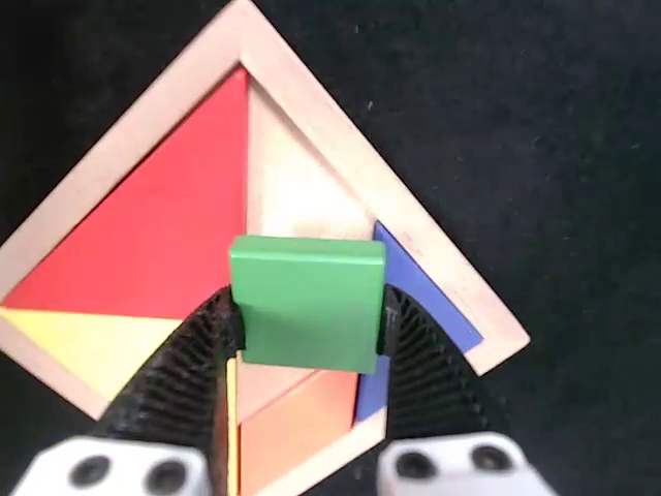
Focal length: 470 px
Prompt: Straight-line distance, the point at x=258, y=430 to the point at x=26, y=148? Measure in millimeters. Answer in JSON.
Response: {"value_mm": 114}

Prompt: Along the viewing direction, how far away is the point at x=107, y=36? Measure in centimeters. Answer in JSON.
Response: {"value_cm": 12.1}

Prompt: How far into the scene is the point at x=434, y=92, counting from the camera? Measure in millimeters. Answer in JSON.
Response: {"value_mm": 130}

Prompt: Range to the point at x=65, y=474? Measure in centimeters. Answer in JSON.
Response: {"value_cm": 7.2}

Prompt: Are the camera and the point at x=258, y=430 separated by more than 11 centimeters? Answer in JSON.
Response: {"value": true}

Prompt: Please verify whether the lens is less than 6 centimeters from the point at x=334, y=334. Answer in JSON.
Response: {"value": false}

